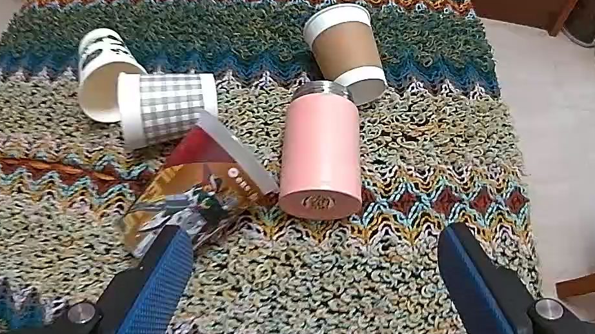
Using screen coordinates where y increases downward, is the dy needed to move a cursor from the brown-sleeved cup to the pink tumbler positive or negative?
positive
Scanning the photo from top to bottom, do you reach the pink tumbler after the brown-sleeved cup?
yes
